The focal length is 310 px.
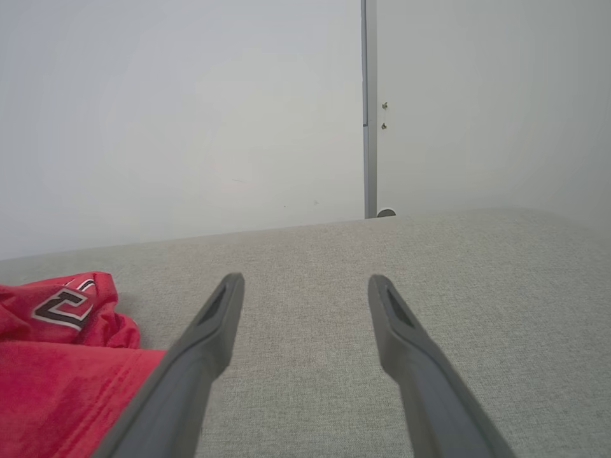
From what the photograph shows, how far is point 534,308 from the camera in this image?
9.68 inches

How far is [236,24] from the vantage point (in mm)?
513

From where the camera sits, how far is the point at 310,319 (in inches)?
9.99

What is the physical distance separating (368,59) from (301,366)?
540 mm

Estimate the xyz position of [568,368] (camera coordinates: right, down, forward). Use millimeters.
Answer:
(173, 92, 195)

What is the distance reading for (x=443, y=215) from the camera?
0.423m

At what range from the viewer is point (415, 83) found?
61.6cm

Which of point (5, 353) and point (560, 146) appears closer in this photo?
point (5, 353)

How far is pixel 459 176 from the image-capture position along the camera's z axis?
69.8cm

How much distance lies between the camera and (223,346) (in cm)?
8.0

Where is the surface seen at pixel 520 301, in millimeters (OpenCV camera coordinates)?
(178, 60, 253)

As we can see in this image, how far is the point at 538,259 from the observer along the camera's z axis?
1.017ft

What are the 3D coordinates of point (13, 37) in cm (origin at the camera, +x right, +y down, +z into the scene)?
(-47.7, -31.3, 50.7)

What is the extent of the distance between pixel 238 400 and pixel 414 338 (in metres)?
0.161

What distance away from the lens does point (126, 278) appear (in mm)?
342

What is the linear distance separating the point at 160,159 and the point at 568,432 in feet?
2.163

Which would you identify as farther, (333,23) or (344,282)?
(333,23)

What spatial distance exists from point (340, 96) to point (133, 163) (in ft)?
1.325

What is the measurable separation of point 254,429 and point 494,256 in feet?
0.918

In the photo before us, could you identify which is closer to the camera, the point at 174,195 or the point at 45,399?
the point at 45,399

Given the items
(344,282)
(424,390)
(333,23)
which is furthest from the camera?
(333,23)

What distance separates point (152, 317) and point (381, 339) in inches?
9.85

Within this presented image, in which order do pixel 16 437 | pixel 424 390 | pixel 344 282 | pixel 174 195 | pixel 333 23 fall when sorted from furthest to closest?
pixel 174 195, pixel 333 23, pixel 344 282, pixel 16 437, pixel 424 390
